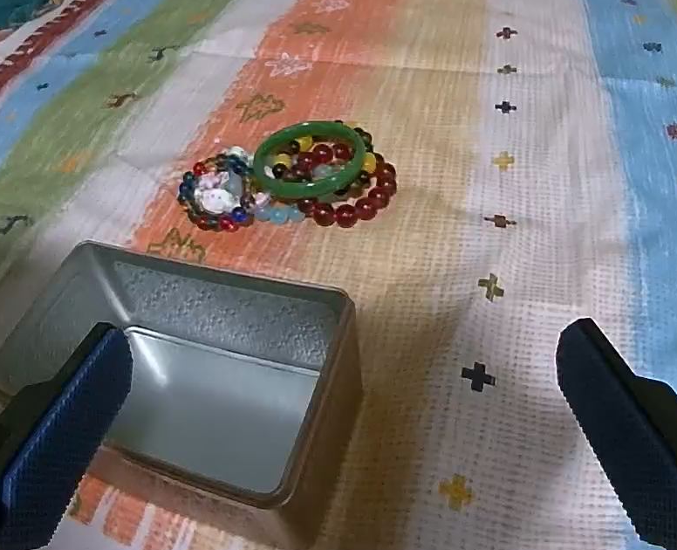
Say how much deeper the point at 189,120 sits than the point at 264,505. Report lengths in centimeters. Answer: The point at 189,120 is 25.2 centimeters farther back.
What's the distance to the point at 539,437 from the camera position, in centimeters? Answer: Estimated at 22.3 centimeters.
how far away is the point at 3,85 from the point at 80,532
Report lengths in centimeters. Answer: About 51.7 centimeters, straight-line.
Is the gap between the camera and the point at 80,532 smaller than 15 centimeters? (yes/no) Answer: no
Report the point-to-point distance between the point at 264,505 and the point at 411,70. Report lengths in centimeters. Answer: I'd say 37.0 centimeters.
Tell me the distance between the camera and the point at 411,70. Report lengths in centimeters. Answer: Its depth is about 42.5 centimeters.
